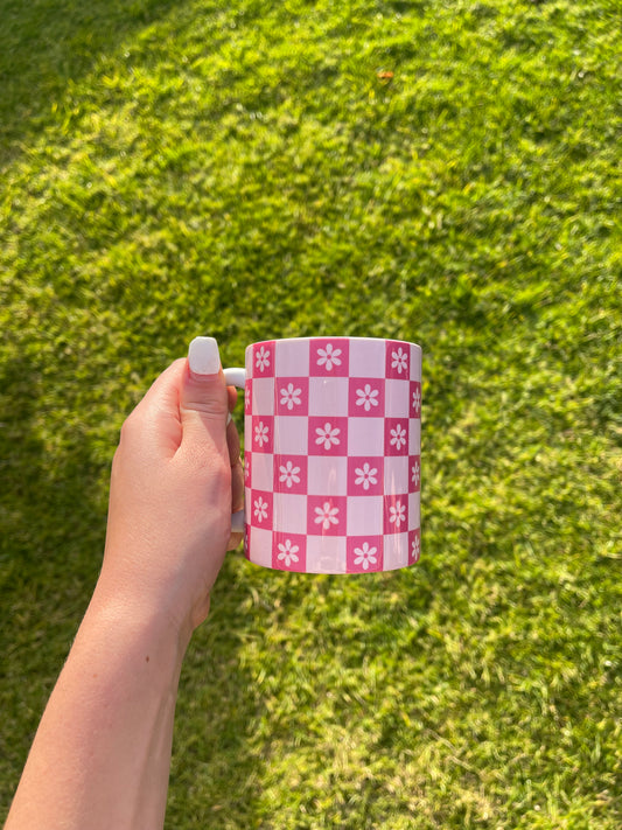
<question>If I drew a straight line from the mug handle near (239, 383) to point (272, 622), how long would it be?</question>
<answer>198 millimetres</answer>
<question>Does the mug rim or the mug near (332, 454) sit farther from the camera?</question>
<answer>The mug rim is more distant.</answer>
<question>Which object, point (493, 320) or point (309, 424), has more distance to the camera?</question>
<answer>Point (493, 320), it's more distant.</answer>
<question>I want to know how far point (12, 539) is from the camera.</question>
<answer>497 millimetres from the camera.</answer>
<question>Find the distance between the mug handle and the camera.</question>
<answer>Around 336 millimetres.</answer>
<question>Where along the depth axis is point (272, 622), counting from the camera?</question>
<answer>476 millimetres.</answer>
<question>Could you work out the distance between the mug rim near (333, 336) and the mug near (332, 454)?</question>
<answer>Around 92 millimetres.</answer>
